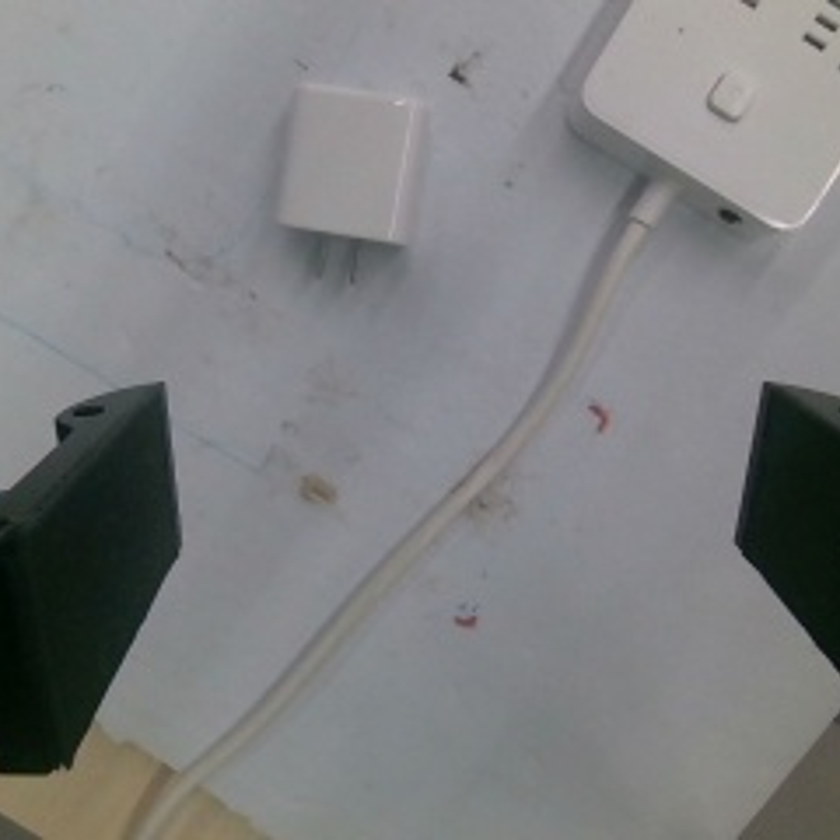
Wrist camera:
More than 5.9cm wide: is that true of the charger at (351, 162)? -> No
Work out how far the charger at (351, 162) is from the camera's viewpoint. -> Looks like 254mm.
